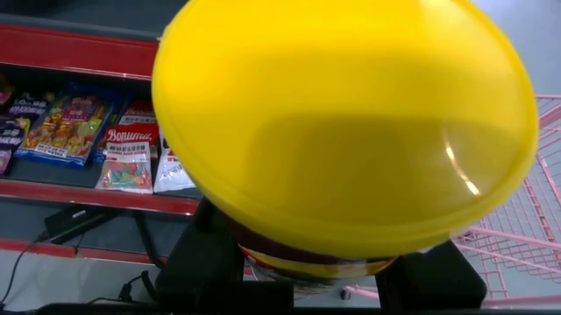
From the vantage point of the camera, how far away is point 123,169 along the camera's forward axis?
0.653 metres

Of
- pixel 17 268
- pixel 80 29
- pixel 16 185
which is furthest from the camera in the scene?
pixel 17 268

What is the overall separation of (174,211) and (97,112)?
0.322 meters

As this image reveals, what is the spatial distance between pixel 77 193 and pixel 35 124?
20.8 centimetres

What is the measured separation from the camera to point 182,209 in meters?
0.667

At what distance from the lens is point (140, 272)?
987mm

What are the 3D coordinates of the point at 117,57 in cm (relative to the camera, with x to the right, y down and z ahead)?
(-17.1, -10.8, 30.5)

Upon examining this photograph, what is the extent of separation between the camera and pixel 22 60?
0.314 meters

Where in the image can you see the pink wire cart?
[526, 254]

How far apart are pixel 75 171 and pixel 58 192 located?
0.060 metres

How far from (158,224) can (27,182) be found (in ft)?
1.426

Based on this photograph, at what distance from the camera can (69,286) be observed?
3.156ft

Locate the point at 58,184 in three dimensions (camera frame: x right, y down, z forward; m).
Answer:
(-0.497, 0.059, 0.646)

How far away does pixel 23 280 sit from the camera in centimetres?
96.6

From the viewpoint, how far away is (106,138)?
0.679 meters

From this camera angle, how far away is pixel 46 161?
0.659 metres

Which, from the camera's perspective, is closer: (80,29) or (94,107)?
(80,29)

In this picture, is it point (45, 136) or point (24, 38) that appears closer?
point (24, 38)
